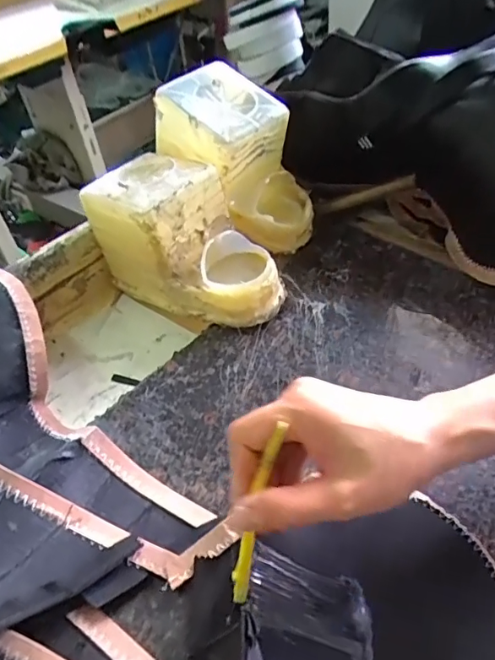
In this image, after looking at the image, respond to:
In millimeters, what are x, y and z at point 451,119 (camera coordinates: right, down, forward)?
(190, -197, 471)

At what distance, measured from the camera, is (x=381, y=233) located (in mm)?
572

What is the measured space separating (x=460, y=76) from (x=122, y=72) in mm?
2431

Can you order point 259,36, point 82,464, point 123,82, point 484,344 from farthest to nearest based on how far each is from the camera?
point 123,82, point 259,36, point 484,344, point 82,464

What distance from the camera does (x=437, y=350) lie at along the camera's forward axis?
0.44 meters

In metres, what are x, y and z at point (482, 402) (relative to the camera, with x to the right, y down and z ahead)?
(0.136, 0.042, 0.292)

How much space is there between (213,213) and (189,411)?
0.659 feet

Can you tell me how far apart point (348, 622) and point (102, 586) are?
0.514 feet

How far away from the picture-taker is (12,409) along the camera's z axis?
448mm

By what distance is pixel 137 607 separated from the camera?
1.078ft

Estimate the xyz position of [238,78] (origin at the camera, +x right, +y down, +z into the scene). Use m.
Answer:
(-0.010, -0.270, 0.542)

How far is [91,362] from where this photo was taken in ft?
1.66

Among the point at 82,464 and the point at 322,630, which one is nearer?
the point at 322,630

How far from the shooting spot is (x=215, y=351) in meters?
0.47

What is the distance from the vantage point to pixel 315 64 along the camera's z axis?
0.57 m

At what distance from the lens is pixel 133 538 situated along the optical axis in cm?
34.7

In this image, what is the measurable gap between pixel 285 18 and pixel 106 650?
2.326 ft

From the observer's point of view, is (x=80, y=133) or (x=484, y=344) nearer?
(x=484, y=344)

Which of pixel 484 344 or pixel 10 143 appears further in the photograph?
pixel 10 143

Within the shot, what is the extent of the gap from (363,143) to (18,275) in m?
0.38

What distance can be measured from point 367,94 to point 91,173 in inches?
54.47

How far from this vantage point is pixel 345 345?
1.509 feet

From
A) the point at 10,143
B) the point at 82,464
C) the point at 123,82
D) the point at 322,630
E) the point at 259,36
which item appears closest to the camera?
the point at 322,630
